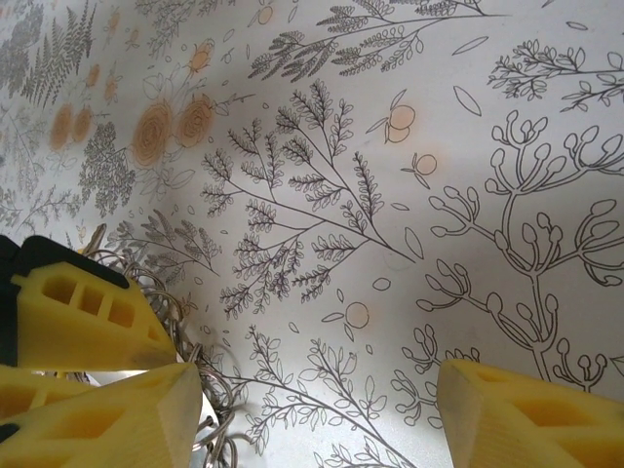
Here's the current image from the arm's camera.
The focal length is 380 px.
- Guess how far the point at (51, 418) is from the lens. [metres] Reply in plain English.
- Along the camera's viewing axis, the point at (51, 418) is 0.066 m out.
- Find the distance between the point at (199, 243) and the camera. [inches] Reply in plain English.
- The distance between the lens and the point at (199, 243) is 7.3 in.
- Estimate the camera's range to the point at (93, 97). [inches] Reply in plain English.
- The point at (93, 97) appears at a camera distance of 11.3 in.
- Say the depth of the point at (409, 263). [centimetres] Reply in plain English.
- The depth of the point at (409, 263) is 12.2 cm.
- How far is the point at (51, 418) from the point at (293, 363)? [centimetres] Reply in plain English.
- Straight-line distance, the point at (51, 418) to the point at (293, 363): 8.7 cm.
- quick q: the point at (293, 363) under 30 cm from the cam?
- Yes
